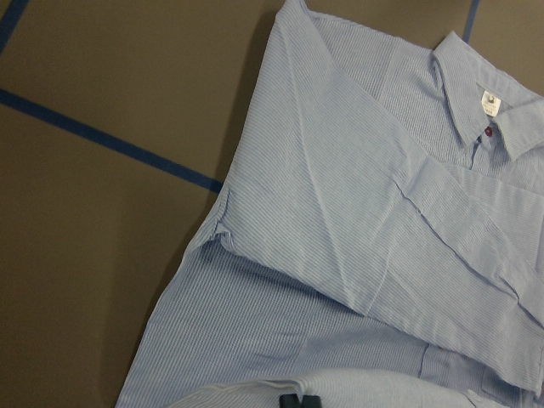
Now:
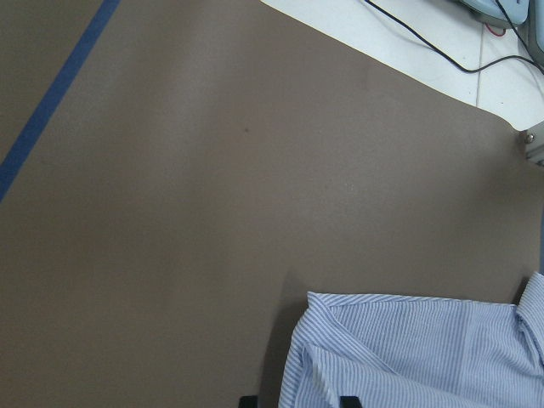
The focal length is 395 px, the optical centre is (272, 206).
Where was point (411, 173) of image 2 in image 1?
out of view
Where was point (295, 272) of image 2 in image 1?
out of view
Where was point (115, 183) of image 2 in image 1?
out of view
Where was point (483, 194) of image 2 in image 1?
out of view
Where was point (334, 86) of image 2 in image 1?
out of view
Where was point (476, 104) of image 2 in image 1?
out of view
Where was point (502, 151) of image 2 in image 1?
out of view
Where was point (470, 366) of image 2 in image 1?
[392, 78]
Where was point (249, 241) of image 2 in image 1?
out of view
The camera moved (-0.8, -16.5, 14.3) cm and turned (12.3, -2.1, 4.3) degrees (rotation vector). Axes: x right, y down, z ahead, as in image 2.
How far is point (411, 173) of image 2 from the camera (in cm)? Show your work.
Match in image 1: out of view, so can't triangulate
Depth ≈ 31.7 cm
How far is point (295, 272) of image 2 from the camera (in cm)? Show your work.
Match in image 1: out of view, so can't triangulate
Depth ≈ 25.9 cm
